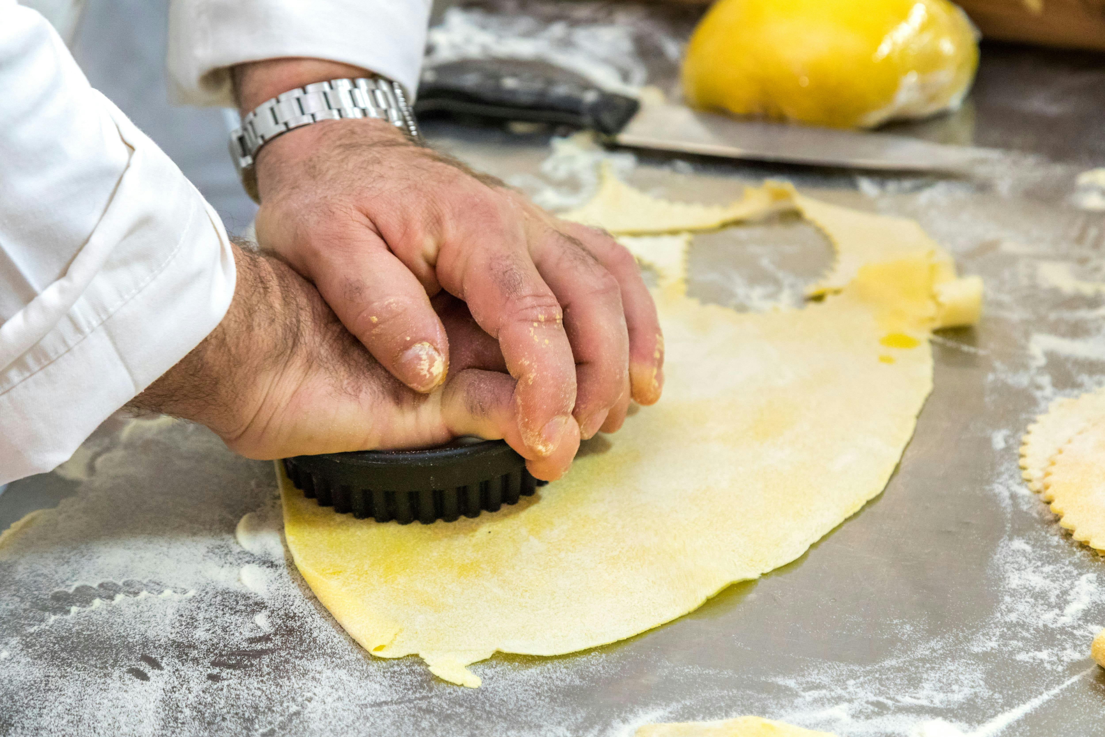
Operator: What depth would a depth sensor at the camera report for the silver wristwatch (centimeters)?
Robot: 47.0 cm
Operator: Depth to the yellow dough located at (662,472), please. (Unit: centimeters)
Robot: 43.3 cm
Operator: Estimate the distance between the camera and the round dough cutter located at (417,480). (Unit: centimeters)
Robot: 39.2 cm
Operator: Compute the depth of the surface at (706,169) in camera coordinates. (Unit: centimeters)
Robot: 65.8 cm
Operator: Is the surface at (281,315) less than 63 cm away from where the picture was taken? (yes/no)
Robot: Yes
Operator: Depth of the surface at (759,590) from the viewer (centimeters)?
Robot: 39.3 cm
Operator: How far apart are the silver wristwatch located at (314,112) and the surface at (281,315) in real space, point to point (centimeters)?
Robot: 11.4 cm
Operator: I want to know how far the round dough cutter located at (417,480) is from the yellow dough located at (662,472). (Unit: centimeters)
Robot: 9.2 cm
